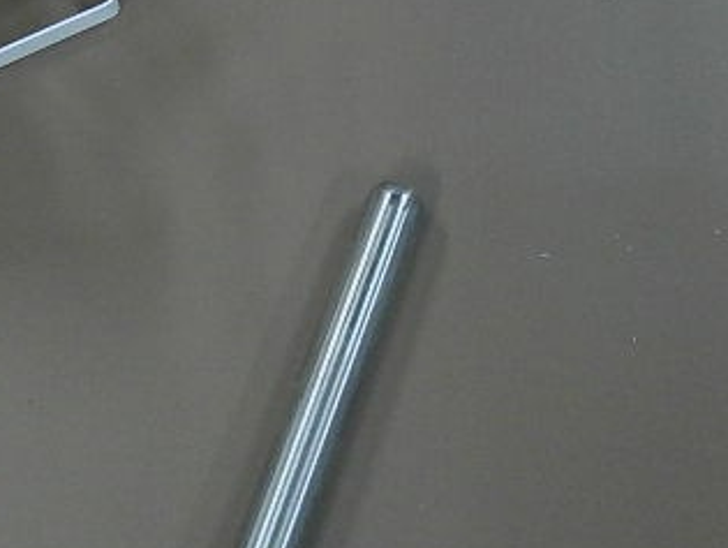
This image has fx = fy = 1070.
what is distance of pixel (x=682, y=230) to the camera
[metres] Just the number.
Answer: 0.455
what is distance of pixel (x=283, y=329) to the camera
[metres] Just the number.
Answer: 0.434
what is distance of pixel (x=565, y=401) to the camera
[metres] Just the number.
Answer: 0.440
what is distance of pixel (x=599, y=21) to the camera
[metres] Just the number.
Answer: 0.465
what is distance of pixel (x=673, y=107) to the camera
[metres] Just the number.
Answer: 0.462
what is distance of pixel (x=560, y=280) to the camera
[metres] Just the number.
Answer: 0.447
